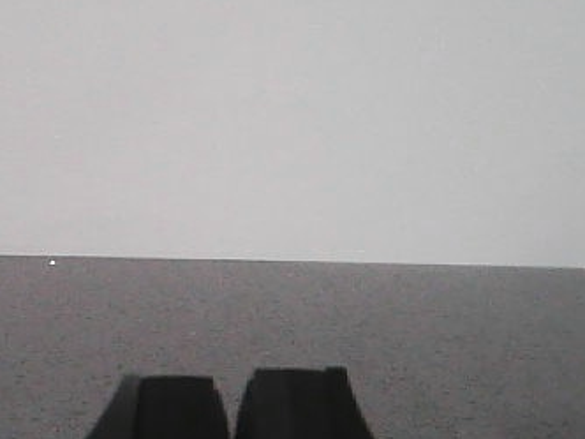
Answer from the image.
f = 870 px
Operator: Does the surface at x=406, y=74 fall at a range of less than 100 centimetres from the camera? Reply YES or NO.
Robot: YES
